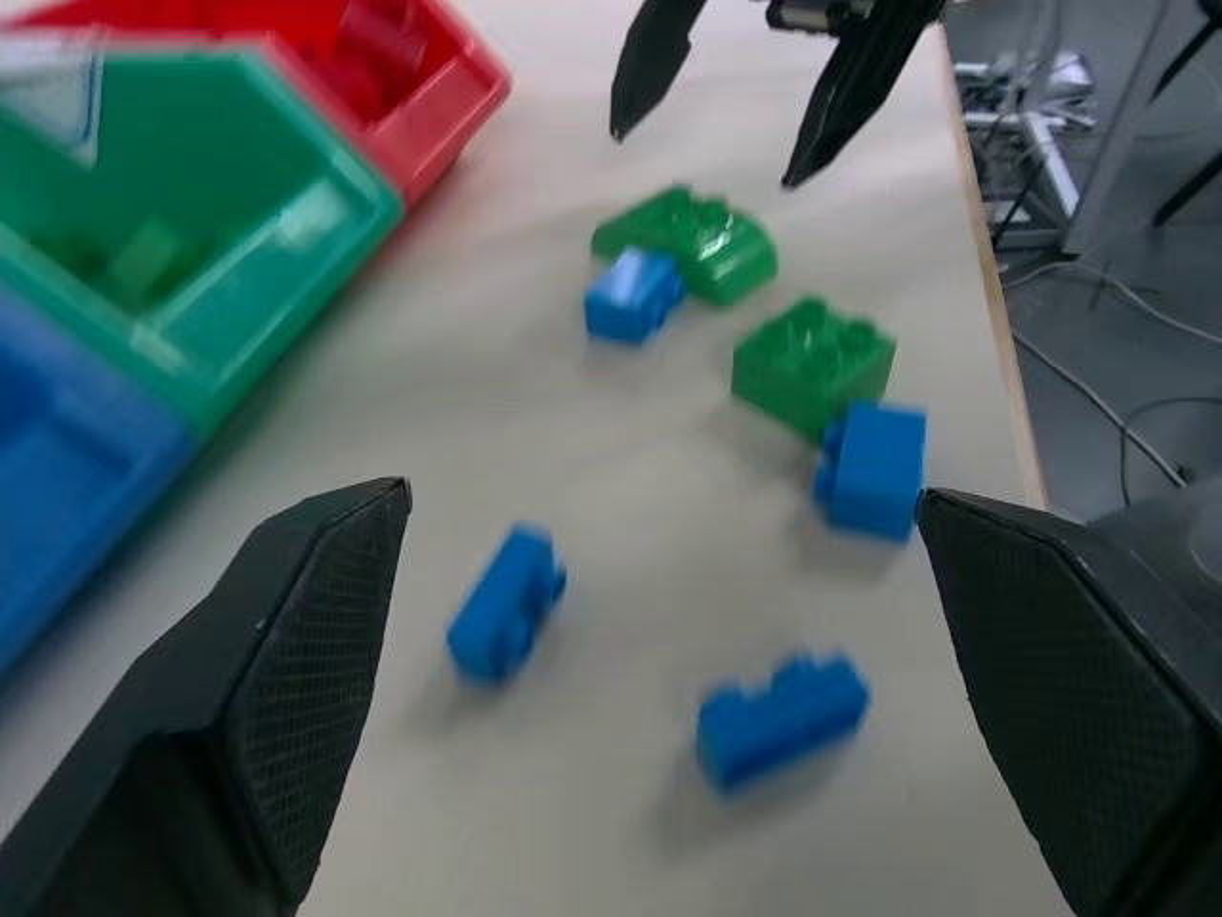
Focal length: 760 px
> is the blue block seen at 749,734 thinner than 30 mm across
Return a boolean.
True
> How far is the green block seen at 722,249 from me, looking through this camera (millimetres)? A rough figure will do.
I'd say 257 mm.
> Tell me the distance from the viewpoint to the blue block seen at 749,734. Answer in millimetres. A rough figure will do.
137 mm.
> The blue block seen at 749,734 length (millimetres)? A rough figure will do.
34 mm end to end.
